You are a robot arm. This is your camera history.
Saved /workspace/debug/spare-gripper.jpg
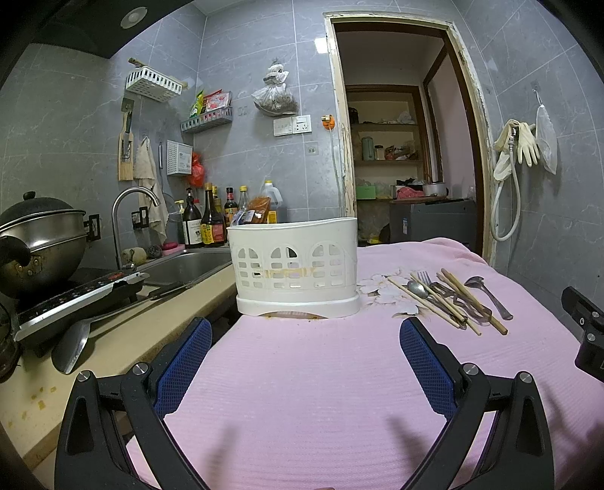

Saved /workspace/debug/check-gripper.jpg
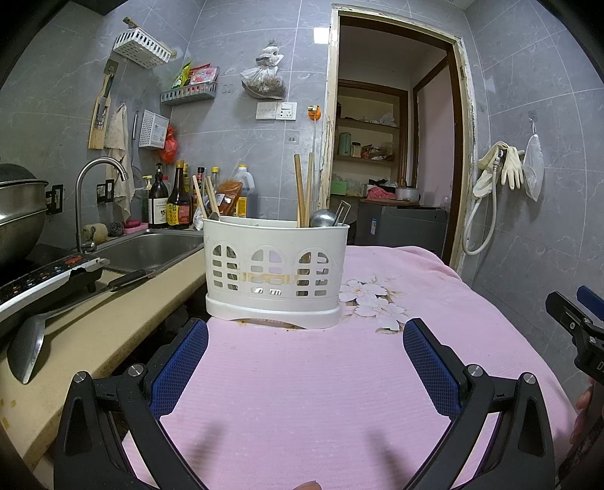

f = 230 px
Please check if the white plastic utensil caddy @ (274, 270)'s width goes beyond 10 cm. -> yes
